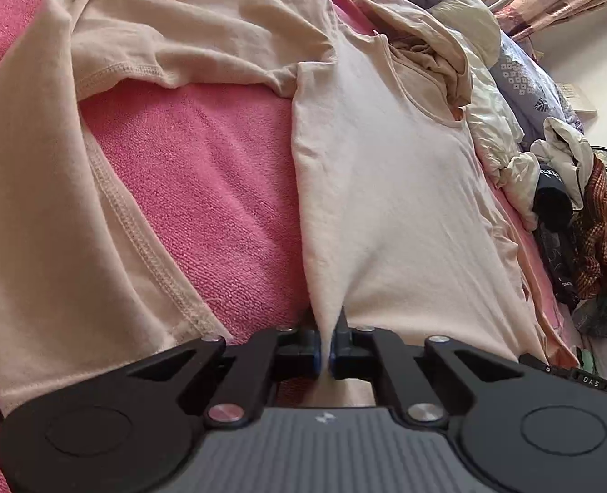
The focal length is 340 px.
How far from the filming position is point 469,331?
0.832ft

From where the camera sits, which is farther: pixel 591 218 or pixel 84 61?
pixel 591 218

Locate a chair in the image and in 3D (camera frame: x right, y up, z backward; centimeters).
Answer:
[599,229], at (80.6, 3.8, -66.7)

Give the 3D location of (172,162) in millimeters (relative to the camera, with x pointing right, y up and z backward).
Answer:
(-58, 36, -139)

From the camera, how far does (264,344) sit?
97 mm

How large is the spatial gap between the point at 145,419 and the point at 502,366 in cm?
8.4

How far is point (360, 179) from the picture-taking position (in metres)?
0.23

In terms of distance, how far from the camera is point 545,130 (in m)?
0.74

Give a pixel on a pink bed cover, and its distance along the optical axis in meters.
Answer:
(199, 175), 0.147 meters

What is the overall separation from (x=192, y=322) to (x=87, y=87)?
0.10 metres

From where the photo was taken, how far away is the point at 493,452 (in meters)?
0.04

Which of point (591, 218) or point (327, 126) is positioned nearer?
point (327, 126)

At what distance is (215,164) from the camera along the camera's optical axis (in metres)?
0.16

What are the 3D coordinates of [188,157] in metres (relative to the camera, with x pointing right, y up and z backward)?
(-0.053, 0.040, -0.146)

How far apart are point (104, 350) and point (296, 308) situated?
0.09 metres

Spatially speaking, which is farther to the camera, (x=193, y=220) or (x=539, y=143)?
(x=539, y=143)

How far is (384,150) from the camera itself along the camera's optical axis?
0.27 metres

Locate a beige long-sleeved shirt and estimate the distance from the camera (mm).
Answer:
(395,193), 255 mm

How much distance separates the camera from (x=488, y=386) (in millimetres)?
63

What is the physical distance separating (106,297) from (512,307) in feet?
1.32
